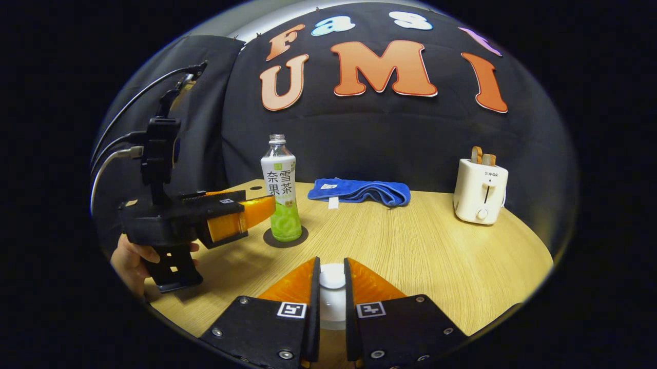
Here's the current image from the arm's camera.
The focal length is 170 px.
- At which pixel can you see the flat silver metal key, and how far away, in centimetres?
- I can't see the flat silver metal key here.
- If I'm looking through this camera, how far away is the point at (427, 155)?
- Estimated at 50 cm.
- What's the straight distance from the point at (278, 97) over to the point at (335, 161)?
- Looks like 46 cm.
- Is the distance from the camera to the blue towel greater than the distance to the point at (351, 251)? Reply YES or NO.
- YES
